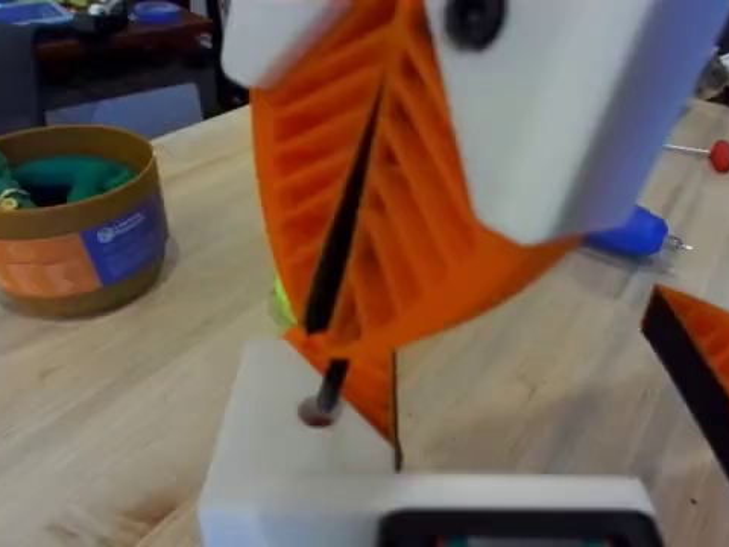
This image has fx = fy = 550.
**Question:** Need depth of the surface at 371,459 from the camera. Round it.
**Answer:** 0.11 meters

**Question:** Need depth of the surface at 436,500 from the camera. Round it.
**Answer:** 0.08 meters

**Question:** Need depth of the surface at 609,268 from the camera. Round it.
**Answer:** 0.48 meters

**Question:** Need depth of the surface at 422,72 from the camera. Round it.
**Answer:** 0.11 meters

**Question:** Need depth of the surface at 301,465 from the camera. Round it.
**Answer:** 0.11 meters

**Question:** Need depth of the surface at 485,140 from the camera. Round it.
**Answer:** 0.08 meters

